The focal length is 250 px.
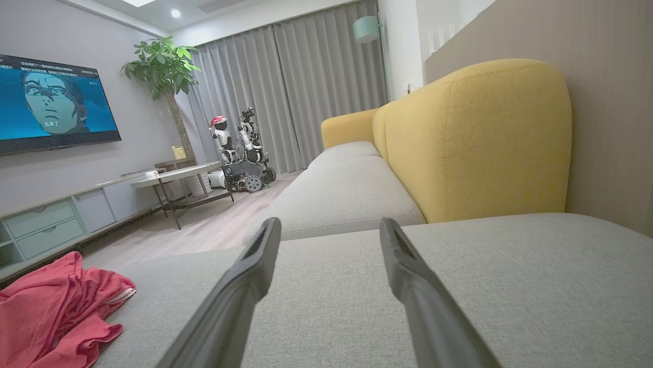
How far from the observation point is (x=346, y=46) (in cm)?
336.6

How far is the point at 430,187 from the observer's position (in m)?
0.704

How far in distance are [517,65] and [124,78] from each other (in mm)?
3636

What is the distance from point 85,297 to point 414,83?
87.21 inches

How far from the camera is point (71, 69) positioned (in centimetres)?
216.0

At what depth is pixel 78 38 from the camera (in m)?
2.278

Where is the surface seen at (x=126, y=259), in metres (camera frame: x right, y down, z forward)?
(-1.396, 0.379, 1.717)

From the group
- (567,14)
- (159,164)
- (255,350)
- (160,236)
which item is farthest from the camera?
(159,164)

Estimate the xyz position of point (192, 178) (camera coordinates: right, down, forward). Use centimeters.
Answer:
(-177.7, -35.0, 330.9)

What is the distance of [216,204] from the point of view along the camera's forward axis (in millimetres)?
2725

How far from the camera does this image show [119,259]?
1741 millimetres

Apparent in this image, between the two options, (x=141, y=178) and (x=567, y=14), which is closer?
(x=567, y=14)

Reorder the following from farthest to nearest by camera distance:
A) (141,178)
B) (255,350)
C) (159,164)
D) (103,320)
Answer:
(159,164), (141,178), (103,320), (255,350)

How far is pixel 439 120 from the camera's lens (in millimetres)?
609

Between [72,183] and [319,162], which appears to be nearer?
[319,162]

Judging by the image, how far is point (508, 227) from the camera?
461mm

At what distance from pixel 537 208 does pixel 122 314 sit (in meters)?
0.894

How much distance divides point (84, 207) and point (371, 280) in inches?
98.45

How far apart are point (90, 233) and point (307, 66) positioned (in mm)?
3105

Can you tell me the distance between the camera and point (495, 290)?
308 millimetres

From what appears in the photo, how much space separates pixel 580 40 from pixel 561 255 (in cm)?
50.4

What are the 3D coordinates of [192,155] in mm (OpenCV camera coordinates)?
(-1779, -653, 3309)

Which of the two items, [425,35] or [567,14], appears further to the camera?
[425,35]
